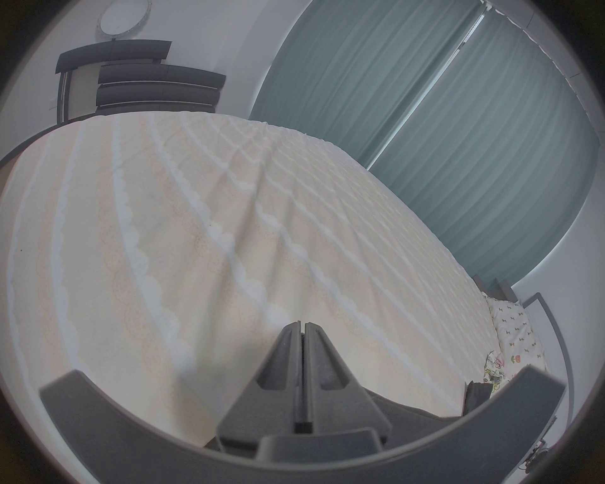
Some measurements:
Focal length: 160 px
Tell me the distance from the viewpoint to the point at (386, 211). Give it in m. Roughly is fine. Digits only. 0.53
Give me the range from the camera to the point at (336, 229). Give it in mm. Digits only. 270
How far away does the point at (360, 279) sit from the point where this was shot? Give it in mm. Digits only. 217
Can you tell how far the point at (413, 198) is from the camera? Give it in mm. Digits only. 1167
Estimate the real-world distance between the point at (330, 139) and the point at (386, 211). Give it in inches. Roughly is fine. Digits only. 47
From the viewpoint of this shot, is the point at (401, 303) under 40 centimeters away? Yes.
